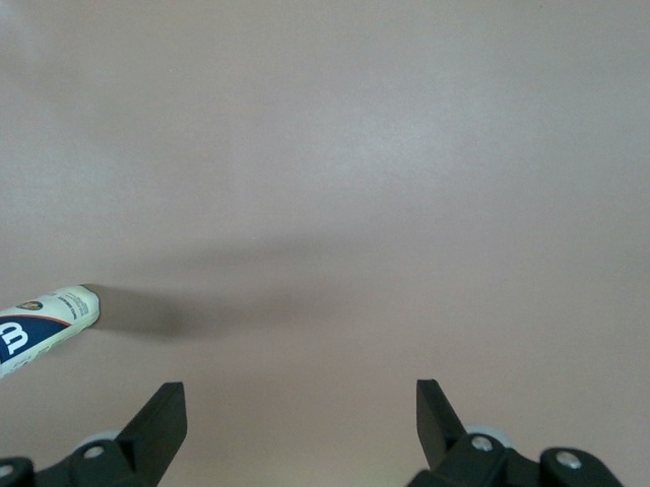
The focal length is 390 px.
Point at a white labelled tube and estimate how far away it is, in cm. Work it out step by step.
Location: (46, 318)
Edges: (28, 301), (54, 346)
Span in pixels = sqrt((54 - 28)**2 + (346 - 301)**2) = 52 px
True span ~ 6.8 cm
Distance from the camera = focal length * true span / span in pixels = 390 * 6.8 / 52 = 51.0 cm
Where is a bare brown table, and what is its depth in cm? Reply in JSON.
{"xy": [386, 152], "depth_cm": 59.1}
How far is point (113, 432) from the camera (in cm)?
66.5
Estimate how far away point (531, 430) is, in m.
0.661
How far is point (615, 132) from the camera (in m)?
0.580
